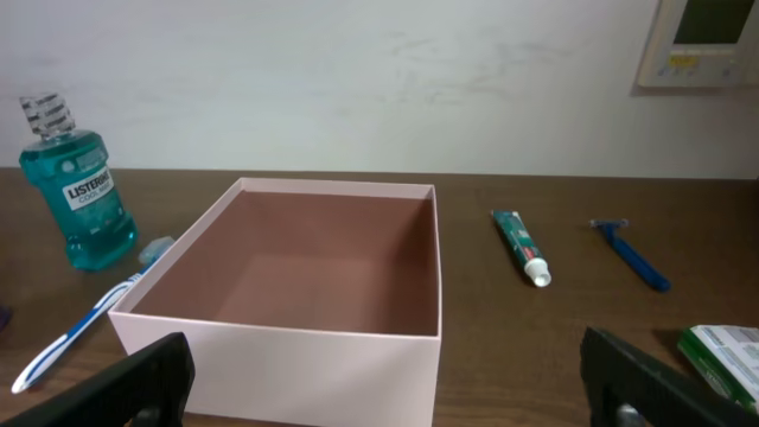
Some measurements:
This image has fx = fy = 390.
In the pointing direction, the distance still to close between the jaws and the blue bottle at pixel x=62, y=160 is 27.1 centimetres.
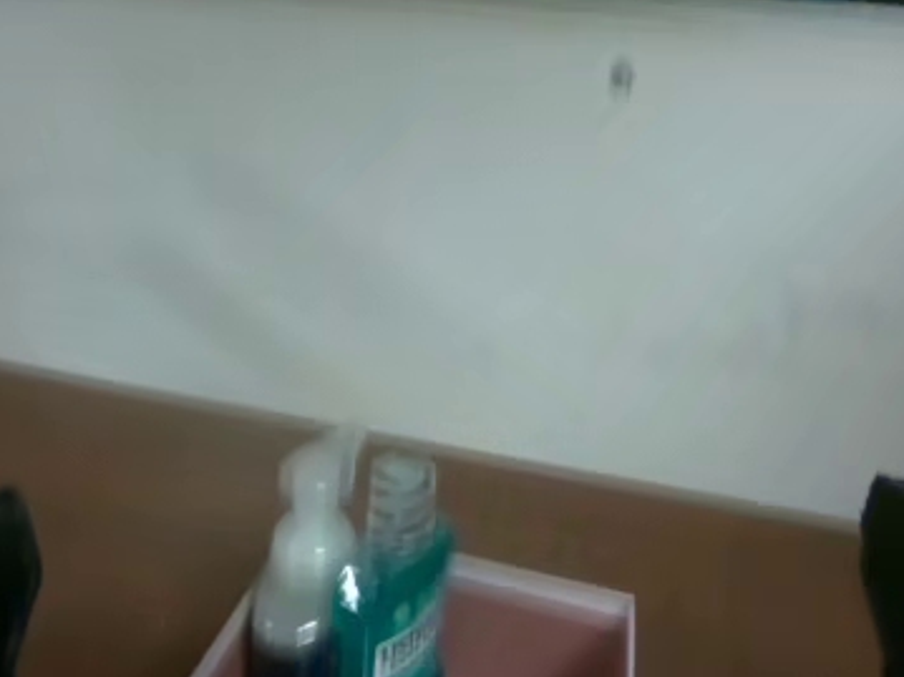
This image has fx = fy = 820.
In the pointing direction, the distance still to close between the jaws and the blue bottle at pixel x=394, y=585 is 20.5 centimetres.
